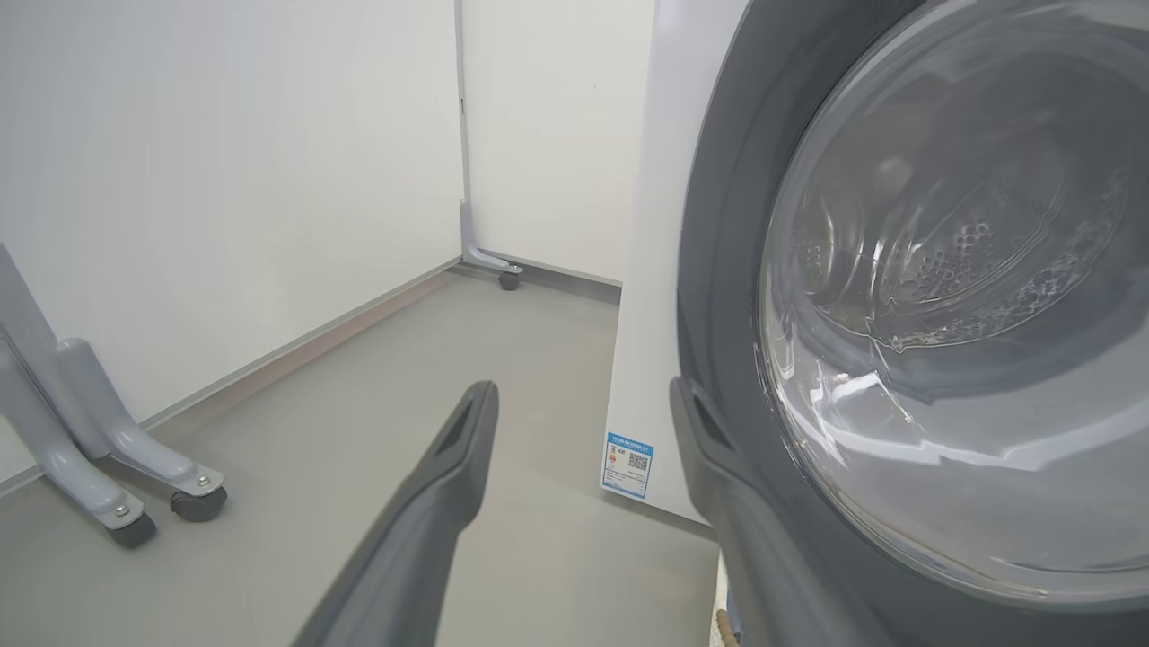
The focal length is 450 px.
required jaw opening for the blue sticker: 6.0 cm
3D dist the blue sticker to the grey wheeled stand leg: 62.7 cm
